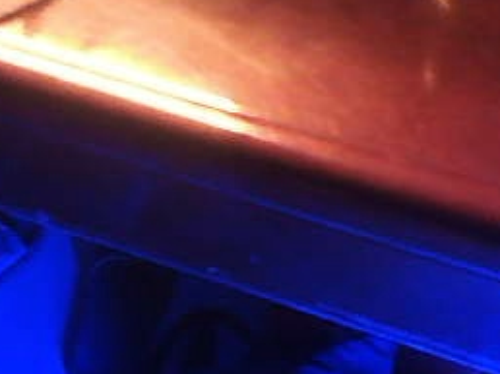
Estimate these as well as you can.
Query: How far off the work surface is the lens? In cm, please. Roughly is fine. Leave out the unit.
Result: 17
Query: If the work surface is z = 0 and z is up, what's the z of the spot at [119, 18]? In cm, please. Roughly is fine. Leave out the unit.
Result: 0
